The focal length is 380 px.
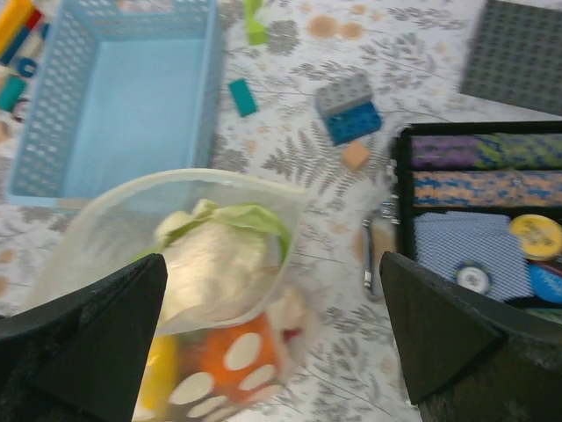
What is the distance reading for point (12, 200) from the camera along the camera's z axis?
40.0 cm

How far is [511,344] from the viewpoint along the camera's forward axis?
70mm

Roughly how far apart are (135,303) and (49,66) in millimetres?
466

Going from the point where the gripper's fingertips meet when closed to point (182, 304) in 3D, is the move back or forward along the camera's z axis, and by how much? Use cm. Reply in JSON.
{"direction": "forward", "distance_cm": 10.8}

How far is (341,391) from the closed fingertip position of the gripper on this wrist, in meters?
0.30

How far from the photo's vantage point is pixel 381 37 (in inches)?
20.37

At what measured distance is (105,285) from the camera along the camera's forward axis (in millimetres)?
106

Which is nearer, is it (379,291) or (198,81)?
(379,291)

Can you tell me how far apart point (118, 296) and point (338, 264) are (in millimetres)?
348

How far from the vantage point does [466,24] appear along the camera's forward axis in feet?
1.68

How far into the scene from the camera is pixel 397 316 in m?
0.13

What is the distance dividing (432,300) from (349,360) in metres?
0.33

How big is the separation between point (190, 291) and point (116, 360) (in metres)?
0.16

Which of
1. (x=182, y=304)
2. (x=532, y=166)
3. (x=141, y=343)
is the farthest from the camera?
(x=532, y=166)

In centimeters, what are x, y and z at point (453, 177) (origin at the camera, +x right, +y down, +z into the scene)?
(18.2, -3.6, 40.4)

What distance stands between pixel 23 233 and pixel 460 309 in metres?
0.54

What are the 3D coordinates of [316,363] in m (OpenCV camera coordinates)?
(0.038, 0.163, 0.404)

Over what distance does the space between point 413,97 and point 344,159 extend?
0.13 meters

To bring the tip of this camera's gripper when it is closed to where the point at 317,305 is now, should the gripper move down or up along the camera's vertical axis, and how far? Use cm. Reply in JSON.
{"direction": "down", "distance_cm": 8.5}

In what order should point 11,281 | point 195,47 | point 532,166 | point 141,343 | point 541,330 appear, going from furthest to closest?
point 195,47, point 11,281, point 532,166, point 141,343, point 541,330

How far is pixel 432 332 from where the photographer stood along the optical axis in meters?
0.10

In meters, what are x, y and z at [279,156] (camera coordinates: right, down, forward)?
(-0.002, -0.069, 0.479)

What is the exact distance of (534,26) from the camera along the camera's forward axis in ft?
1.55

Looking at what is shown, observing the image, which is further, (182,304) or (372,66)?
(372,66)

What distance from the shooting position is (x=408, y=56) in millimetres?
505

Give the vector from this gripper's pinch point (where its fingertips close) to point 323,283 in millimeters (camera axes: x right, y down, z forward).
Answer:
(51, 62, 279)

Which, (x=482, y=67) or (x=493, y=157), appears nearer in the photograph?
(x=493, y=157)
